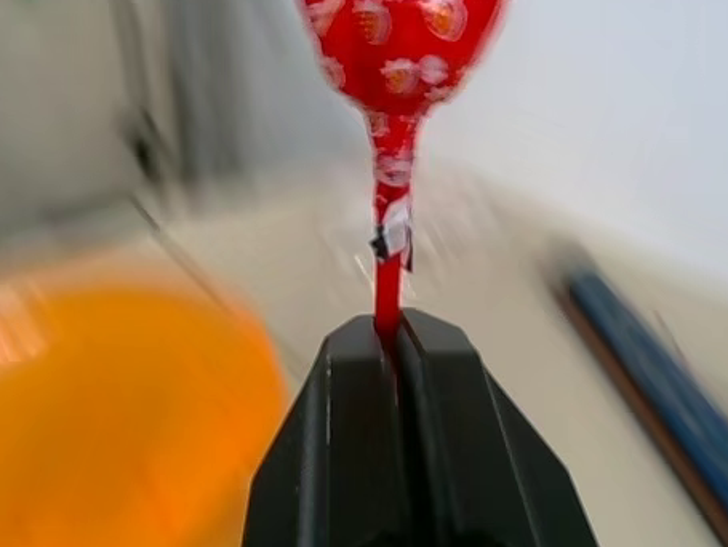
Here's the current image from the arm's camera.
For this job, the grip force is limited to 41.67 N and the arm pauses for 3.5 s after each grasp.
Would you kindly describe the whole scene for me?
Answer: Dark gripper jaws point into the scene, with a red, patterned item at their tips. Behind them is a blurry pale surface with a bright orange object on the left and a long, dark blue and brown item on the right. The background is pale and out of focus, with a greyish area at the upper left.
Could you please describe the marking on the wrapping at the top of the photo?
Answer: It is red with small, pale printed shapes scattered over it.
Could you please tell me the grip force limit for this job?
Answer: 41.67 N
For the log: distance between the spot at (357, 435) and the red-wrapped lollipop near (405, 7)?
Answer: 0.056 meters
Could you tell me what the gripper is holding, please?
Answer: A red-wrapped item resembling a lollipop
